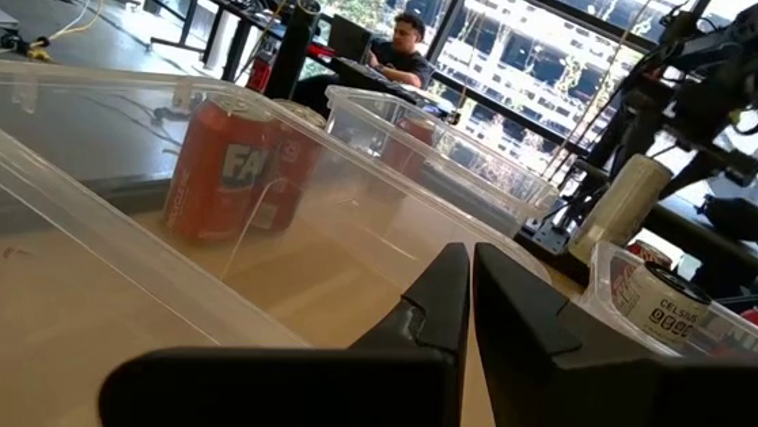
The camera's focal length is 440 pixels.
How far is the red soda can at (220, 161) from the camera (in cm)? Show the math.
True span ≈ 12.3 cm
Edge pixels: (196, 240), (240, 101)
Apparent span = √((240 − 196)² + (240 − 101)²) = 146 px
Depth = focal length × true span ÷ apparent span = 440 × 12.3 ÷ 146 = 37.1 cm
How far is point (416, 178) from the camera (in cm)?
42.1
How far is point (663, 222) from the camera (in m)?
1.01
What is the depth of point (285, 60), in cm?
208.6
